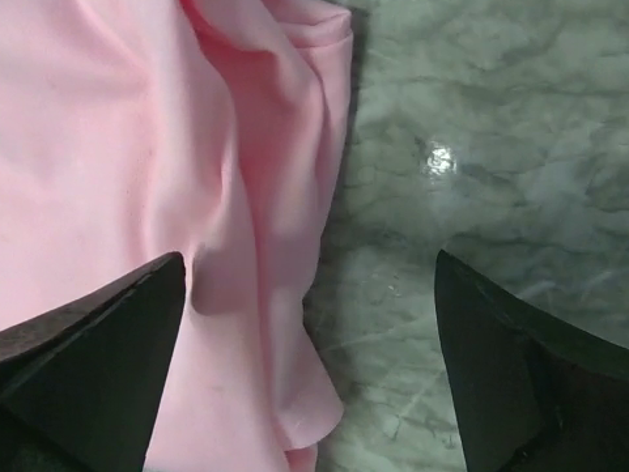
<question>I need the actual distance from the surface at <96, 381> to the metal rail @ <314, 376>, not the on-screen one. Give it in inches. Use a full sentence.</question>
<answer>I can't spot any metal rail.</answer>
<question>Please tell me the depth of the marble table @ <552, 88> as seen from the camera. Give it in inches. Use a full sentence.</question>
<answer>The marble table @ <552, 88> sits 4.6 inches from the camera.</answer>
